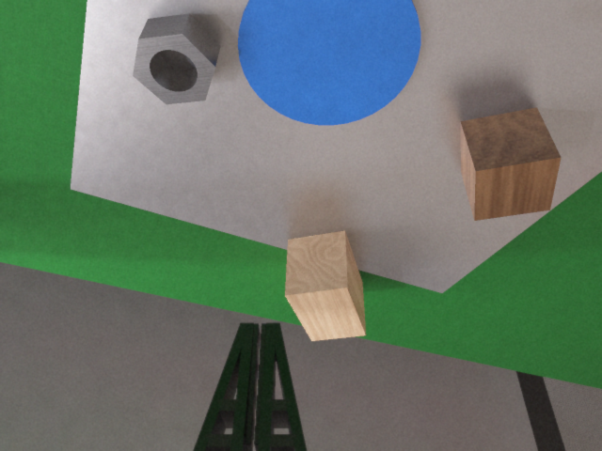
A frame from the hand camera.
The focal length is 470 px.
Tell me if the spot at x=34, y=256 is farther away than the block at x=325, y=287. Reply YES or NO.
YES.
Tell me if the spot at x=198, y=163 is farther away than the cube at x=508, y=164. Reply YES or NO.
YES.
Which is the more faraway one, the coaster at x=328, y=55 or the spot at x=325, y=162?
The spot at x=325, y=162 is more distant.
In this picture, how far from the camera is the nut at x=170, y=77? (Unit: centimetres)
The depth is 25.8 cm.
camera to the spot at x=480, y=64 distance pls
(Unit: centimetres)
25.8 cm from the camera.
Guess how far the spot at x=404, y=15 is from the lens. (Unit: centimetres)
It's about 23.4 cm away.
